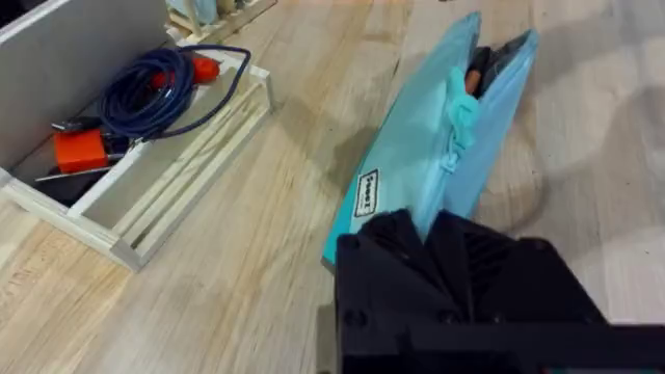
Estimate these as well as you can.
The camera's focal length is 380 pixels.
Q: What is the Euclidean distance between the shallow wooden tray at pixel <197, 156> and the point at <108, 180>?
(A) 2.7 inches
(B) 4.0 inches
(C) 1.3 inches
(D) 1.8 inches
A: A
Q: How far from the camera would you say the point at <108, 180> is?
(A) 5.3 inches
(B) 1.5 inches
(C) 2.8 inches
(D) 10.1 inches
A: D
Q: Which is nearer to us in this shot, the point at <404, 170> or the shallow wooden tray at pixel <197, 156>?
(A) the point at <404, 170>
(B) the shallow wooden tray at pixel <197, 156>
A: A
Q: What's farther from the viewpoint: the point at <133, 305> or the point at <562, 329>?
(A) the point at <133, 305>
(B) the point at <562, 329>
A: A
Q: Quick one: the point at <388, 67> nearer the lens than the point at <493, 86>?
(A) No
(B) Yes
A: A
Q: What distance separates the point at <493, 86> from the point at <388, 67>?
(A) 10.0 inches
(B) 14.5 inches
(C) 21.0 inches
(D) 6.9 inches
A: D
